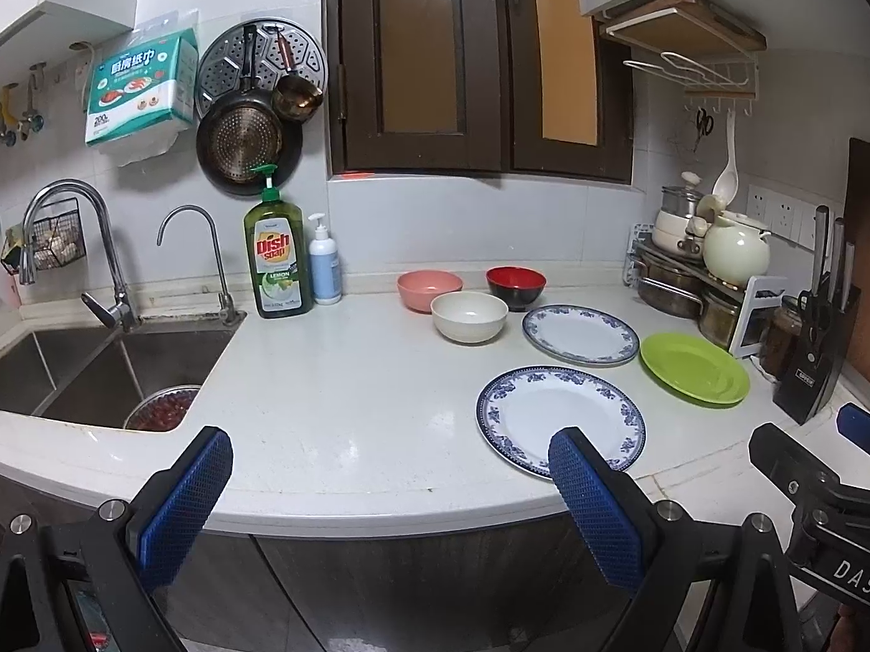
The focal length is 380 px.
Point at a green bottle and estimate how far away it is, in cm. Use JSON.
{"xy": [275, 224], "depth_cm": 64.2}
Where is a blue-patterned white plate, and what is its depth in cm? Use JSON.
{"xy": [524, 407], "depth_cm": 44.6}
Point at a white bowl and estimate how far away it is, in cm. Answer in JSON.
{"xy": [462, 309], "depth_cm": 66.6}
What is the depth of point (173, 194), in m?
0.70
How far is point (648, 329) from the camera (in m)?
0.63
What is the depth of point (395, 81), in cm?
69.6
